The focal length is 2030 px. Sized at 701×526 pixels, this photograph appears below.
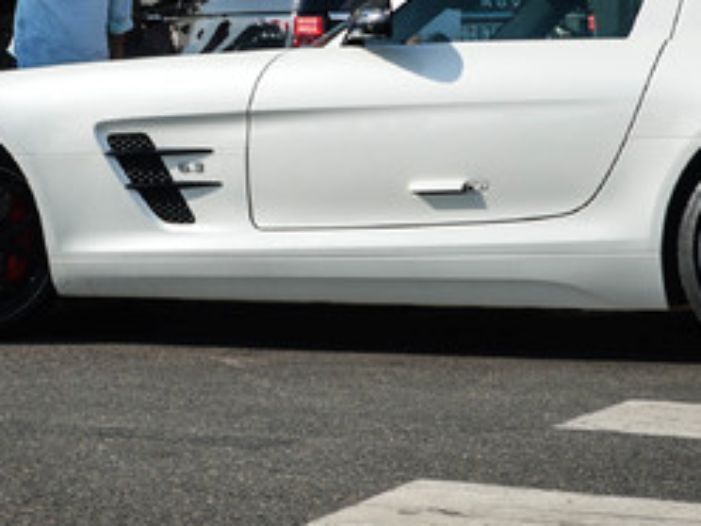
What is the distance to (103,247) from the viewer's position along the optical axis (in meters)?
6.79

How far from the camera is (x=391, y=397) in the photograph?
5.80m

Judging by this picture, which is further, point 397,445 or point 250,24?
point 250,24

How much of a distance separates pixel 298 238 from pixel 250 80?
554 millimetres

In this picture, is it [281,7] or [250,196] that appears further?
[281,7]

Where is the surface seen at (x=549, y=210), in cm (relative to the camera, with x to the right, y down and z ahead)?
(61, -16, 626)

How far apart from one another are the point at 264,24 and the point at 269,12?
0.06 m

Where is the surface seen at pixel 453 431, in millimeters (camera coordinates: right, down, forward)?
(267, 433, 5280)

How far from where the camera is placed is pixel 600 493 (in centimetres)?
454

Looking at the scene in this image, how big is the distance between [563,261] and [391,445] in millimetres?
1315

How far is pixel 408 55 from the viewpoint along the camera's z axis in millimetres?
6498

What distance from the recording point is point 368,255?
6.44 metres

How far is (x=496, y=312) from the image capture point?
7.61m

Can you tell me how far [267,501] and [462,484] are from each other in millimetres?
453

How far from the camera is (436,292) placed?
6387mm

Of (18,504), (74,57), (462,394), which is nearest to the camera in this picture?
(18,504)

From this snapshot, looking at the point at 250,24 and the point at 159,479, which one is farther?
the point at 250,24

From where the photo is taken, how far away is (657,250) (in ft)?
20.1

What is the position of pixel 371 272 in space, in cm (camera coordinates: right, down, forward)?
(7, 3, 644)

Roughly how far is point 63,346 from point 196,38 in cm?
321

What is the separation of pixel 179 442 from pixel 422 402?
81 cm

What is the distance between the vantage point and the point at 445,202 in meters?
6.36

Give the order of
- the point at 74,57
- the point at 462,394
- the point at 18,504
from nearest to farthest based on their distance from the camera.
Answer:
1. the point at 18,504
2. the point at 462,394
3. the point at 74,57
